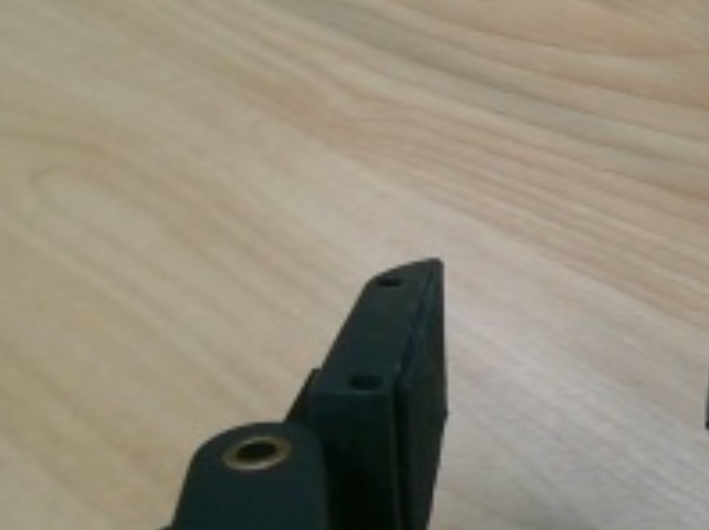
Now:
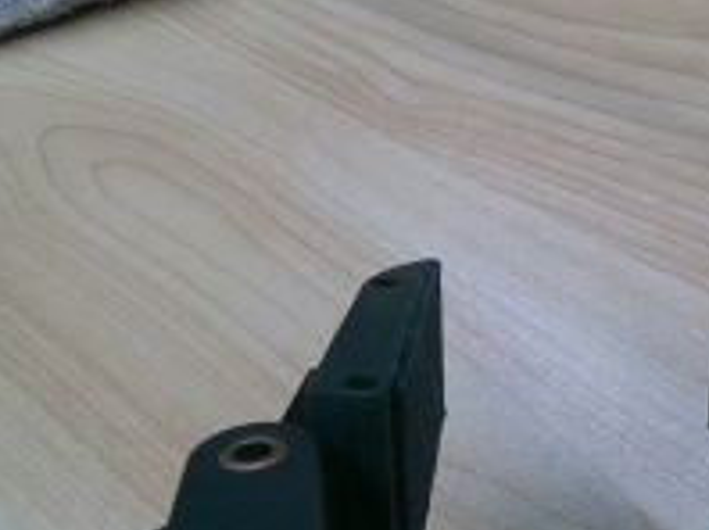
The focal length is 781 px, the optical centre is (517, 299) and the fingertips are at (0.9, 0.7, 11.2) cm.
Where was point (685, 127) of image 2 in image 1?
[620, 142]
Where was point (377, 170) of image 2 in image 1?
[321, 180]
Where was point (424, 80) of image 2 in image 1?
[368, 93]
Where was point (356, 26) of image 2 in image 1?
[300, 38]
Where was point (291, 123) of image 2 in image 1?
[236, 133]
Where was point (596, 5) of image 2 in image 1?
[535, 23]
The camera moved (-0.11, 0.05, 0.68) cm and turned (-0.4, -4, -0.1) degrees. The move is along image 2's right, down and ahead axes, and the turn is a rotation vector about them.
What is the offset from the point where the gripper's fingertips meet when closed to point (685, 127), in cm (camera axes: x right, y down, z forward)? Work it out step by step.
Match in image 1: (620, 142)
Lens distortion: small
With the camera's turn undone = (620, 142) rotated by (0.4, 4, 0.1) degrees = (677, 135)
Disparity in x = 677 − 685 = -8 px, too small to triangulate
Depth by eye ≈ 17.9 cm
Right of the camera = (x − centre x) × depth ÷ focal length = (685 − 517) × 17.9 ÷ 781 = 3.9 cm
Down from the camera = (y − centre y) × depth ÷ focal length = (127 − 299) × 17.9 ÷ 781 = -3.9 cm
From the fingertips = (right, down, depth) − fingertips = (3.9, -3.9, 17.9) − (0.9, 0.7, 11.2) = (3.0, -4.6, 6.7) cm
Between the fingers? no
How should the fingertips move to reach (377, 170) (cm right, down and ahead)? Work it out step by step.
Match in image 1: (321, 180)
Lens distortion: small
With the camera's turn undone = (321, 180) rotated by (0.4, 4, 0.1) degrees = (378, 176)
Disparity in y = 176 − 170 = 6 px, too small to triangulate
Depth by eye ≈ 17.6 cm
Right of the camera = (x − centre x) × depth ÷ focal length = (377 − 517) × 17.6 ÷ 781 = -3.2 cm
Down from the camera = (y − centre y) × depth ÷ focal length = (170 − 299) × 17.6 ÷ 781 = -2.9 cm
From the fingertips = (right, down, depth) − fingertips = (-3.2, -2.9, 17.6) − (0.9, 0.7, 11.2) = (-4.1, -3.6, 6.4) cm
Between the fingers? no
